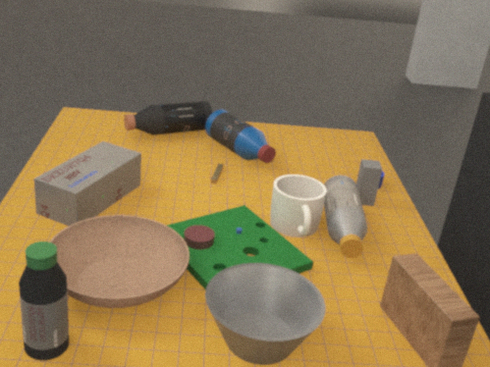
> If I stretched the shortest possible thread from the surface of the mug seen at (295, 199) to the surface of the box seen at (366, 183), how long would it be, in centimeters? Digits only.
9.3
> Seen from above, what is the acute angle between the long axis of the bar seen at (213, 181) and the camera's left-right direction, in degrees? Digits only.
81
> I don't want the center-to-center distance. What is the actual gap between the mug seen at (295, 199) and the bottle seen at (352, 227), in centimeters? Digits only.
0.6
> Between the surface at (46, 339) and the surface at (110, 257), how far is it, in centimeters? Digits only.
18.7
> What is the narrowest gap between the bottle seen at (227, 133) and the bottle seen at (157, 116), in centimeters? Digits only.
1.9
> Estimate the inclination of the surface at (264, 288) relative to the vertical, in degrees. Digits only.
25
